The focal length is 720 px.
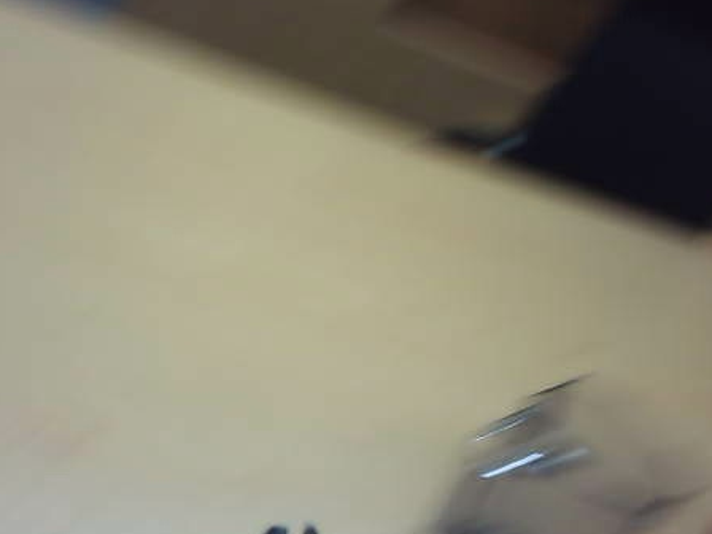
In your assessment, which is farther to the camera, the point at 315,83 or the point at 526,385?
the point at 315,83

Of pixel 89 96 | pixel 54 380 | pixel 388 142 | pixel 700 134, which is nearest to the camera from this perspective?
pixel 54 380

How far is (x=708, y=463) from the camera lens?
1.940 ft

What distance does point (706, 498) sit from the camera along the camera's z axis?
548 millimetres

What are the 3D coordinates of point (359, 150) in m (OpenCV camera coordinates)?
(0.005, -0.156, 0.961)

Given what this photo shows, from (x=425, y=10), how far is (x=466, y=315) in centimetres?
135.9

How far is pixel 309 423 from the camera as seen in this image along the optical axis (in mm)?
451

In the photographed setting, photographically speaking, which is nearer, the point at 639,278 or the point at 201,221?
the point at 201,221

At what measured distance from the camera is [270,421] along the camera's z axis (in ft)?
1.444

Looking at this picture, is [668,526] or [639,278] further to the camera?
[639,278]

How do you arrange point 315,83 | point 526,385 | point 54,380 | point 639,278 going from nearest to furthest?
point 54,380 → point 526,385 → point 639,278 → point 315,83

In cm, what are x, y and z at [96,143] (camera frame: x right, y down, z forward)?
(-24.3, -11.5, 67.9)

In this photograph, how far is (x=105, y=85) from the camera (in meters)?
0.813

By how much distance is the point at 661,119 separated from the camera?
1.253 meters

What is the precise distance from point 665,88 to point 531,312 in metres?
0.713

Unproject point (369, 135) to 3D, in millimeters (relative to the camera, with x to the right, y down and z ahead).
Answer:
(19, -189, 1036)

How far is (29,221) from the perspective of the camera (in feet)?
1.732

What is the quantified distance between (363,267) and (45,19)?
0.577m

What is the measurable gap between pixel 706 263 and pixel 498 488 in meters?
0.911

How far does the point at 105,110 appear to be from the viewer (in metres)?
0.755

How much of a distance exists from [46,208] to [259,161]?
28.5 centimetres

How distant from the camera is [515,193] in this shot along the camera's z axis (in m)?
1.059

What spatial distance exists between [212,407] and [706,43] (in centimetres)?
110.7
